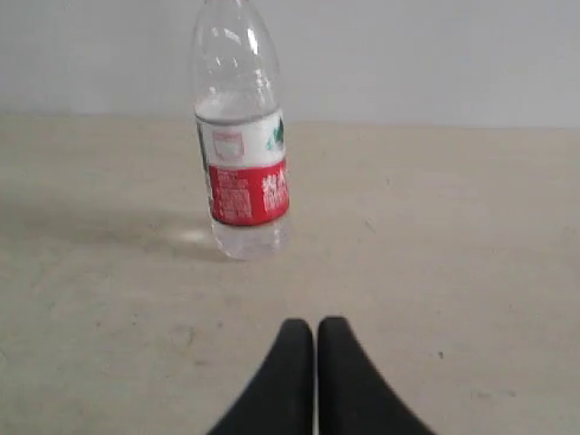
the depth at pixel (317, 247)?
approx. 0.47 m
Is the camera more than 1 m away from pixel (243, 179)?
no
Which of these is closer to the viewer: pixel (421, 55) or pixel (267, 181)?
pixel (267, 181)
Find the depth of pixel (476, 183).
approx. 0.54 m
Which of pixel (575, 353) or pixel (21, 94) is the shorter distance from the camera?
pixel (575, 353)
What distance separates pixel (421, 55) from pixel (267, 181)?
approx. 0.29 m
